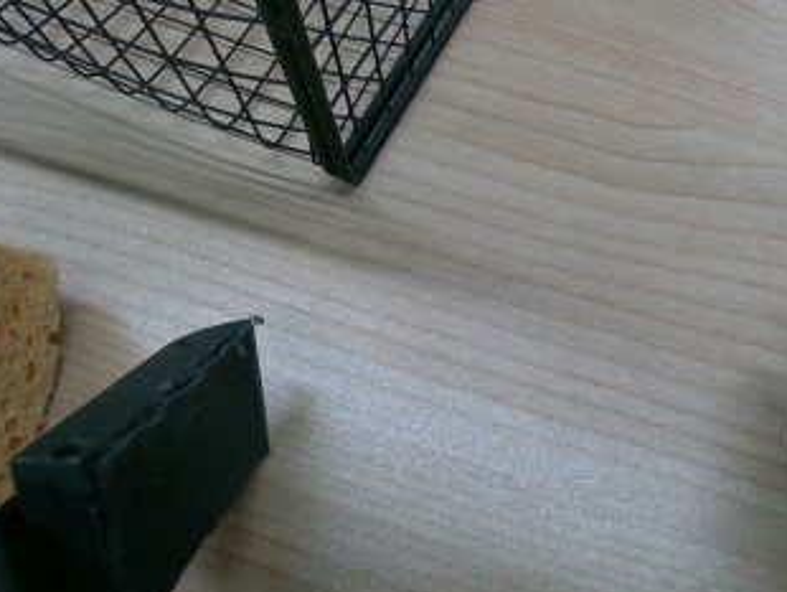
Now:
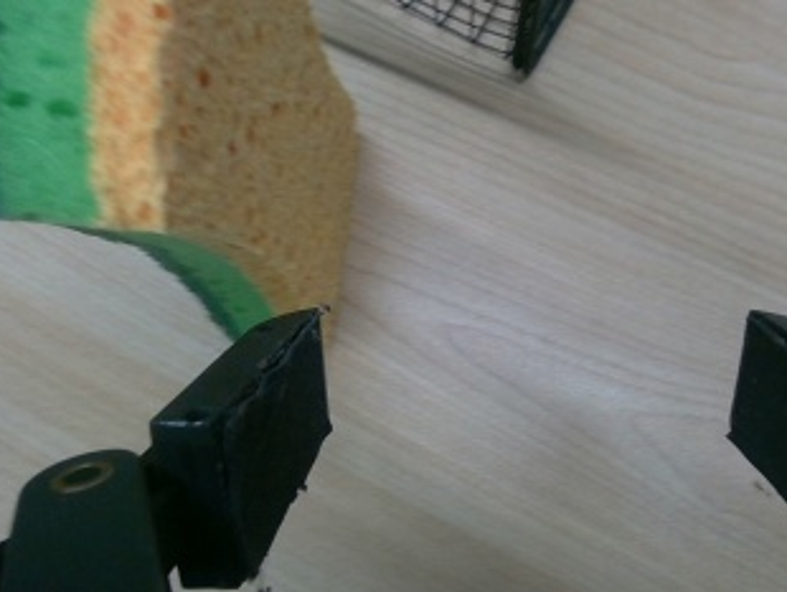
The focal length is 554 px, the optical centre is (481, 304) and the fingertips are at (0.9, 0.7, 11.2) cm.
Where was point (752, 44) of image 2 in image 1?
[691, 105]
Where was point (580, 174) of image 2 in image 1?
[440, 327]
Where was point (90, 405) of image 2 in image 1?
out of view
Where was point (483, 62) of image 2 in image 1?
[291, 172]
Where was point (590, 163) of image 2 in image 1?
[458, 309]
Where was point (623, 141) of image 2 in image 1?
[511, 265]
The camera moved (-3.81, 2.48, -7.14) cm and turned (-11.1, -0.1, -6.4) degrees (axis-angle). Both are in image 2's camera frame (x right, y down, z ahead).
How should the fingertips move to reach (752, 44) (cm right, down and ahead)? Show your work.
Match in image 1: (691, 105)
Lens distortion: small
Without the rotation = (691, 105) rotated by (11.1, 0.1, 6.4) degrees = (741, 1)
Parallax in y = 1 − 44 = -43 px
Pixels from centre = 1 − 304 = -303 px
Depth = (focal length × move down − pixels from centre × move ahead) ÷ parallax = (554 × 2.48 − (-303) × (-7.14)) ÷ (-43) = (1373.92 − 2163.42) ÷ (-43) = -789.5 ÷ (-43) = 18.4 cm
Right of the camera = (x − centre x) × depth ÷ focal length = (752 − 481) × 18.4 ÷ 554 = 9.0 cm
Down from the camera = (y − centre y) × depth ÷ focal length = (44 − 304) × 18.4 ÷ 554 = -8.6 cm
From the fingertips = (right, down, depth) − fingertips = (9.0, -8.6, 18.4) − (0.9, 0.7, 11.2) = (8.1, -9.3, 7.2) cm
Between the fingers? no
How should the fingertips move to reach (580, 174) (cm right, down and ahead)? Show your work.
Match in image 1: (440, 327)
Lens distortion: small
Without the rotation = (440, 327) rotated by (11.1, 0.1, 6.4) degrees = (444, 214)
Parallax in x = 444 − 580 = -136 px
Pixels from centre = 444 − 481 = -37 px
Depth = (focal length × move right − pixels from centre × move ahead) ÷ parallax = (554 × (-3.81) − (-37) × (-7.14)) ÷ (-136) = (-2110.74 − 264.18) ÷ (-136) = -2374.92 ÷ (-136) = 17.5 cm
Right of the camera = (x − centre x) × depth ÷ focal length = (580 − 481) × 17.5 ÷ 554 = 3.1 cm
Down from the camera = (y − centre y) × depth ÷ focal length = (174 − 304) × 17.5 ÷ 554 = -4.1 cm
From the fingertips = (right, down, depth) − fingertips = (3.1, -4.1, 17.5) − (0.9, 0.7, 11.2) = (2.2, -4.8, 6.3) cm
Between the fingers? no
